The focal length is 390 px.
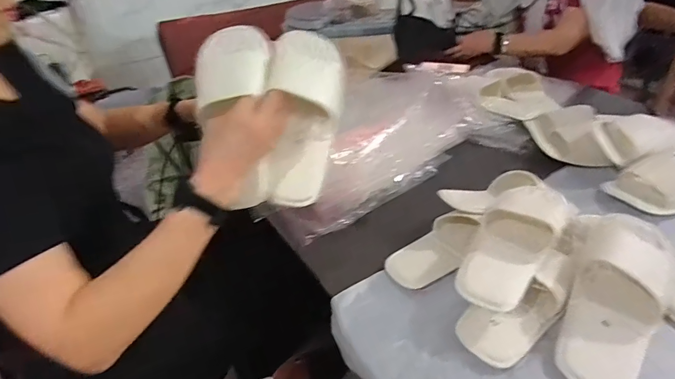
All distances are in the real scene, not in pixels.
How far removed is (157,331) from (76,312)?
1.340 ft

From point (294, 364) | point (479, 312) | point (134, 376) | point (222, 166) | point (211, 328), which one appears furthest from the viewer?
point (294, 364)

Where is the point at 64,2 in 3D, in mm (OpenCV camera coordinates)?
(-1351, -929, 1926)

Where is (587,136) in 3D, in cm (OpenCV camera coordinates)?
(52.1, -11.1, 81.1)

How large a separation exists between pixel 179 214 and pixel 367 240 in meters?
0.41

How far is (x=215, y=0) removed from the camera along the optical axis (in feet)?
7.86

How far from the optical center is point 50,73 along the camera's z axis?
1.58m

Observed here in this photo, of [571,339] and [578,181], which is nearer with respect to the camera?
[571,339]

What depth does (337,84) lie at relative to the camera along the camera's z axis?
0.57 metres

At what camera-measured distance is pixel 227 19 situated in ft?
6.65

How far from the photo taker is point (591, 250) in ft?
1.98

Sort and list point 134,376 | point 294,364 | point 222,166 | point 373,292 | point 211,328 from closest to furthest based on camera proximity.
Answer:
point 222,166
point 373,292
point 134,376
point 211,328
point 294,364

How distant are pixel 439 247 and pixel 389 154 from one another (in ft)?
0.72

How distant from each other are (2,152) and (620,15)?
152.0 cm

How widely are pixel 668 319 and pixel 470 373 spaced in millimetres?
298

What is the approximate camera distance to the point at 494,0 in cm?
137.2

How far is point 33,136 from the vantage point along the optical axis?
623 mm

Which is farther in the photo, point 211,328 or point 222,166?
point 211,328

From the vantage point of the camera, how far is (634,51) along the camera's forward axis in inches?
72.47

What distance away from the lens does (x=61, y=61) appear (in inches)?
77.90

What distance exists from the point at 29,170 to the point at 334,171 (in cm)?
50.1

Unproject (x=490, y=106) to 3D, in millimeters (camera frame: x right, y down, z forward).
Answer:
(421, -228, 1071)

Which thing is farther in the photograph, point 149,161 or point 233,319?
point 149,161
